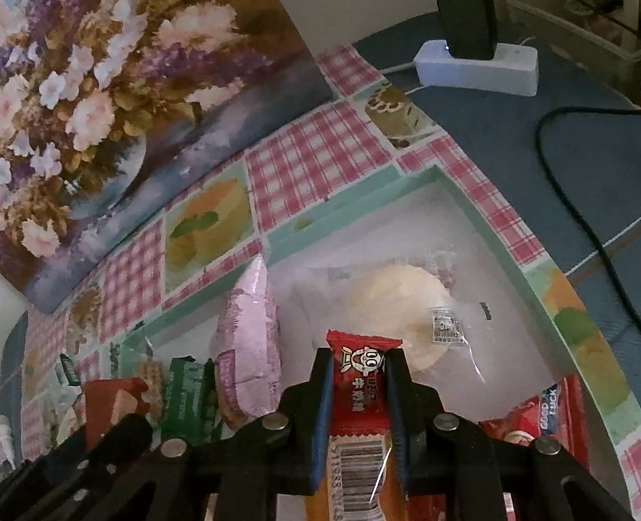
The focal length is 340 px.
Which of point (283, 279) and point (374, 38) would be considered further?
point (374, 38)

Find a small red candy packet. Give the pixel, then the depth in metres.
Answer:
(358, 387), 0.114 metres

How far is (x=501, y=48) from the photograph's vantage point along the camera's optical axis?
0.224m

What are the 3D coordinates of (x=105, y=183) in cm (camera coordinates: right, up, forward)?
(-26.4, 9.4, 34.0)

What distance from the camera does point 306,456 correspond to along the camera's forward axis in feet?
0.225

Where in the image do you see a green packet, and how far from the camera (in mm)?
(187, 403), 193 mm

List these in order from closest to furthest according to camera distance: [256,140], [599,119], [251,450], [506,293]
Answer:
[251,450] → [506,293] → [599,119] → [256,140]

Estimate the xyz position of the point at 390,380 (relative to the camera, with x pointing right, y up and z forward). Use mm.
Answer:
(22, -39, 102)

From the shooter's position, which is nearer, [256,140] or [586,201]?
[586,201]

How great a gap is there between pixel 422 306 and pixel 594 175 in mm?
165

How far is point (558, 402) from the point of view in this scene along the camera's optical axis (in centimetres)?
10.5

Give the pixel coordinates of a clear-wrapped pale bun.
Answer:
(404,306)

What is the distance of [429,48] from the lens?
0.867 ft

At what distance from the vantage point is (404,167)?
24.0 cm

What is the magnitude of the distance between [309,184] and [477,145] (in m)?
0.140

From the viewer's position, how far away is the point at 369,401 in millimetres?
113

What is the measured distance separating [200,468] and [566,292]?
0.620ft

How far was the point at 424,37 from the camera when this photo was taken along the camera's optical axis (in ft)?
1.074

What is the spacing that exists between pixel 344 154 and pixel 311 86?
0.346 feet

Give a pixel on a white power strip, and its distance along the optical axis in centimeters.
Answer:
[475,67], 23.2 centimeters

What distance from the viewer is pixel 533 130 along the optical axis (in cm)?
20.7
